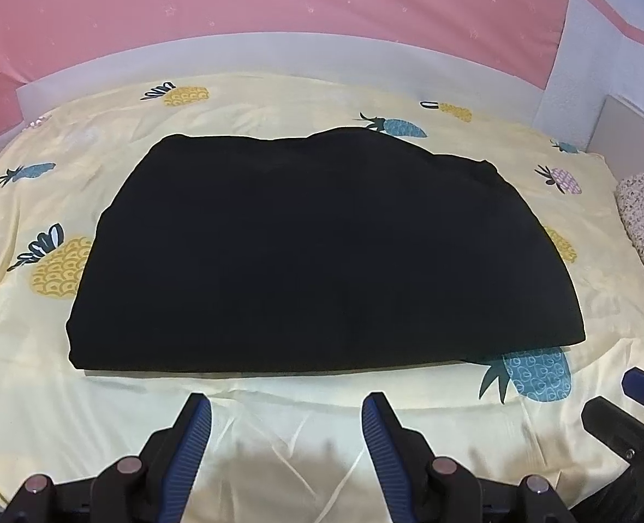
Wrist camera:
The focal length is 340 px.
Measure the large folded garment at pixel (322, 259) to pixel (437, 239), straight line. Answer in centimeters. Digits only.

12.0

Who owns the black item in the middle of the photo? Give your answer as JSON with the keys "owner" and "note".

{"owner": null, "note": "The photo can't show who owns it."}

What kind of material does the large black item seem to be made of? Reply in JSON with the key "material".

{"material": "fabric"}

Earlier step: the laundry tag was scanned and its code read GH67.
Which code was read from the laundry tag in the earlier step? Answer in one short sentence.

The laundry tag's code was GH67.

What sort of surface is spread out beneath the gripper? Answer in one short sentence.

It is a pale yellow cloth, like a bedsheet, printed with pineapples.

how far away is the large folded garment at pixel (322, 259) from the camera in this shot
Answer in centimeters. Digits only.

27.9

